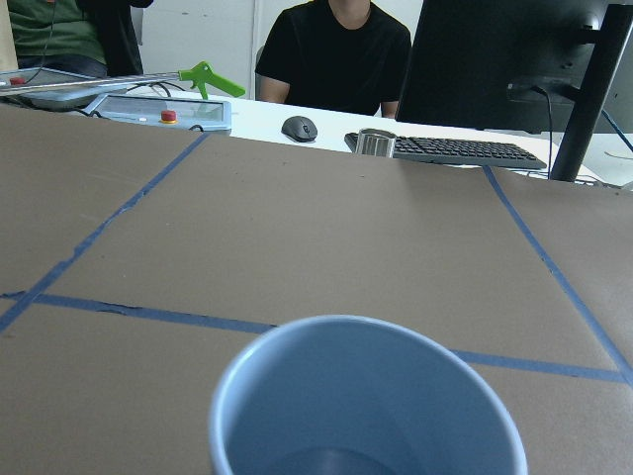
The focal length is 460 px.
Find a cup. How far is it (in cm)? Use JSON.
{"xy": [332, 395], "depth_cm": 16.1}
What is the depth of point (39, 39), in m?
1.420
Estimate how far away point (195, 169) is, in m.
0.529
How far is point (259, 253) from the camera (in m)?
0.381
